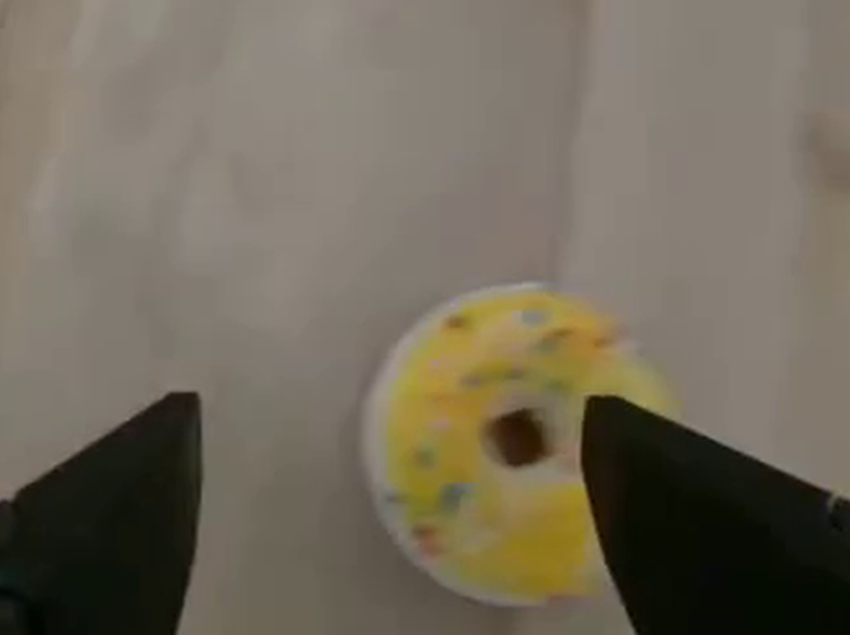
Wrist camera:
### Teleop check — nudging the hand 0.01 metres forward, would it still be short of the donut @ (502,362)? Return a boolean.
true

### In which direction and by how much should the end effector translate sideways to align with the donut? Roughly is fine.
right: 0.02 metres

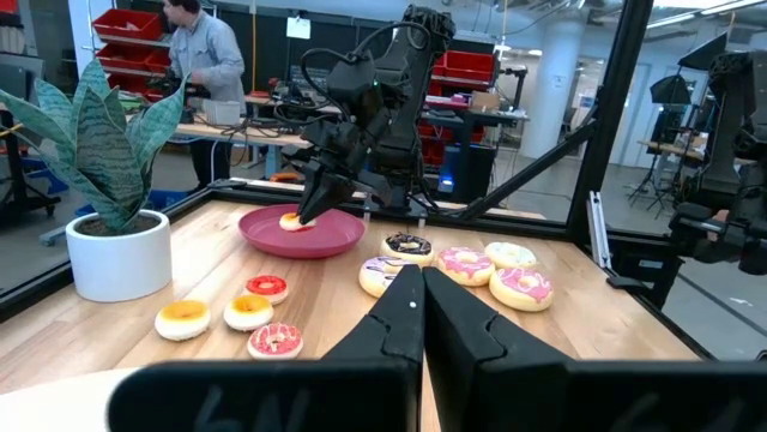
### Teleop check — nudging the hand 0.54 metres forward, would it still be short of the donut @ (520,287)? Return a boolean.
false

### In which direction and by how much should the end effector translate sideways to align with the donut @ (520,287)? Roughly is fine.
right: 0.16 metres

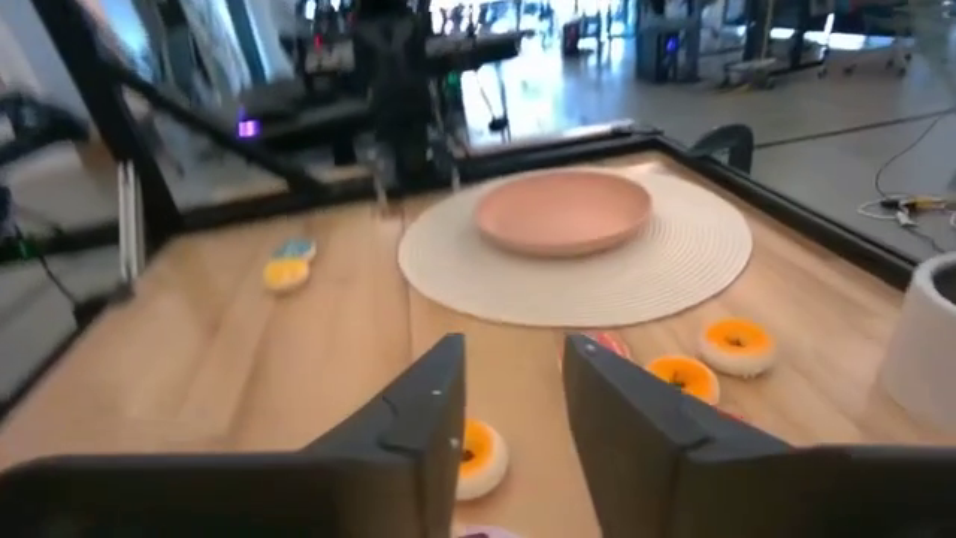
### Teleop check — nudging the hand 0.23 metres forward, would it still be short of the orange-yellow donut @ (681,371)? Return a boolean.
false

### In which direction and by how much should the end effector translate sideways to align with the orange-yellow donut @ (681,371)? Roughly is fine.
right: 0.12 metres

